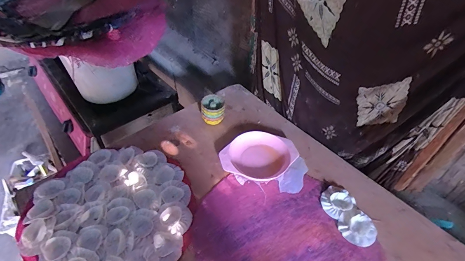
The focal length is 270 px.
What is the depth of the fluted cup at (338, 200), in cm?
59.6
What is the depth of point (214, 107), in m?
0.71
